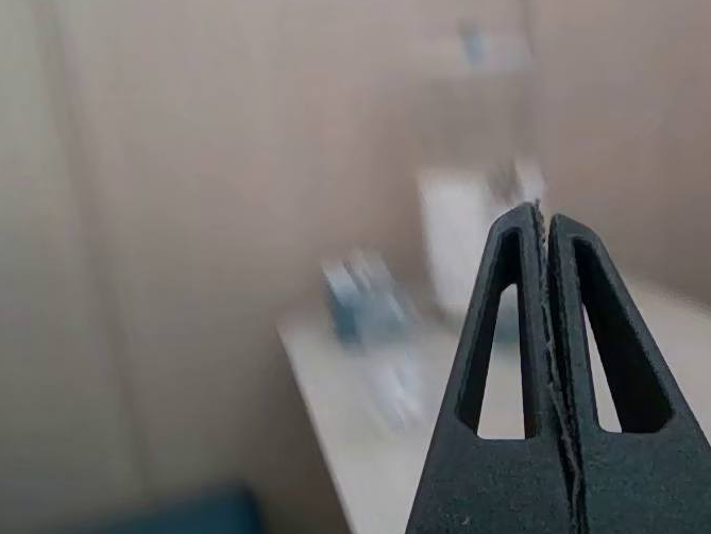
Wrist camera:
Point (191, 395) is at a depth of 134cm.
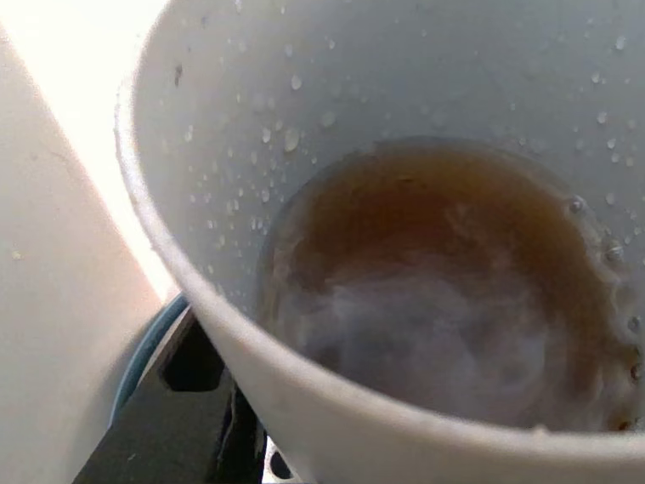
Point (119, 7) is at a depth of 33cm.
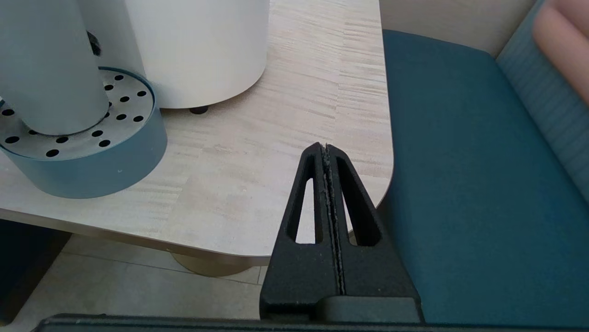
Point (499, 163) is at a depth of 65cm.
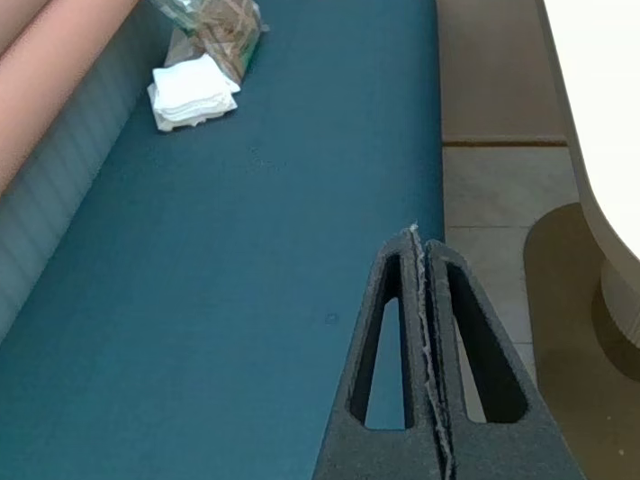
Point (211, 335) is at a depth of 65cm.
